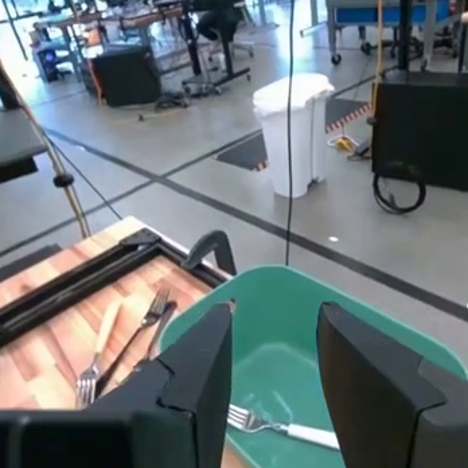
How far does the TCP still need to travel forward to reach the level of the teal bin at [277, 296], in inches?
That'd be 15.3in.

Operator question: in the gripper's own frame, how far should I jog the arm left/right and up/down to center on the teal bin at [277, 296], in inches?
The gripper should go 1.5in to the right and 7.6in down.

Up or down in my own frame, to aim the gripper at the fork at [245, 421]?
In gripper coordinates, the vertical direction toward the fork at [245, 421] is down.

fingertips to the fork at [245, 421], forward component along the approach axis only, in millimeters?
Roughly 294mm ahead of the tips.

